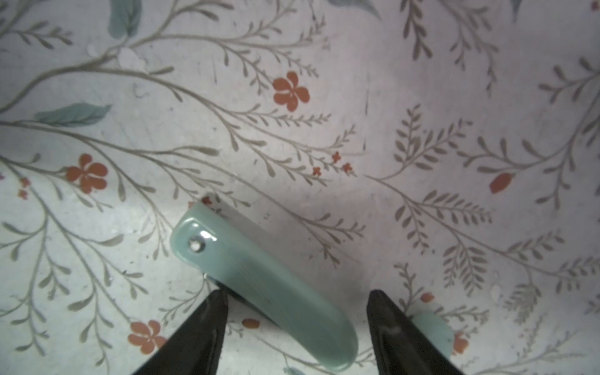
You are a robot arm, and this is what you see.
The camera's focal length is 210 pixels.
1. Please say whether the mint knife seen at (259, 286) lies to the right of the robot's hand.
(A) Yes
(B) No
B
